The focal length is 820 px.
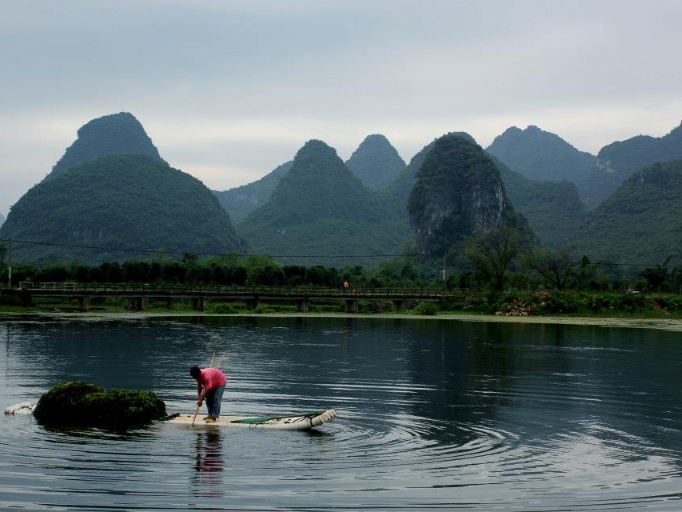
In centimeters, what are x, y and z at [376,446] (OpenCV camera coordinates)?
(71, 385, 1660)

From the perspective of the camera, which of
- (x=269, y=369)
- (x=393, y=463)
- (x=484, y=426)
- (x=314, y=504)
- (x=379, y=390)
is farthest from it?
(x=269, y=369)

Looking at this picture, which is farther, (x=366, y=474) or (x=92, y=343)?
(x=92, y=343)

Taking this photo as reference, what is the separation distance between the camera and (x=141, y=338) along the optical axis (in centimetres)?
4645

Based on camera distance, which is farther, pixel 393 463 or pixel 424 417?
pixel 424 417

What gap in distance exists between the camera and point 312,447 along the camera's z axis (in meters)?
16.3

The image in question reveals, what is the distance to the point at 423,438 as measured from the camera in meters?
17.5

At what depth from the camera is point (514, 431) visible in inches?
733

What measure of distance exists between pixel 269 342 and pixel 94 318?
29342mm

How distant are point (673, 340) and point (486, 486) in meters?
39.9

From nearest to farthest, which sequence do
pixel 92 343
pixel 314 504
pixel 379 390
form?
pixel 314 504 < pixel 379 390 < pixel 92 343

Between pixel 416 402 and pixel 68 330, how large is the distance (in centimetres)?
3490

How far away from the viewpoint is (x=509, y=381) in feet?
93.9

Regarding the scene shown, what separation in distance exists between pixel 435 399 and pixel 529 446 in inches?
274

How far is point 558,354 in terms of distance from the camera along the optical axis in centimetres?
3926

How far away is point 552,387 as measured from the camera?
2693 cm

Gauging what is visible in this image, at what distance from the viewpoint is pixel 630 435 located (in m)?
18.4

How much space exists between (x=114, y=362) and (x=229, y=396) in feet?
34.9

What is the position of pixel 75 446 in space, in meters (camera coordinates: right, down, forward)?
(-5.15, 3.69, 15.87)

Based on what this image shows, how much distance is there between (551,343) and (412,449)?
31.9 metres

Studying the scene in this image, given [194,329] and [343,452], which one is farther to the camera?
[194,329]

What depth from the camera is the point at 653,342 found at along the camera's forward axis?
156 feet

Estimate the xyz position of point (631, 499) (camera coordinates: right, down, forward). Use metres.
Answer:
(4.39, 3.68, 12.42)
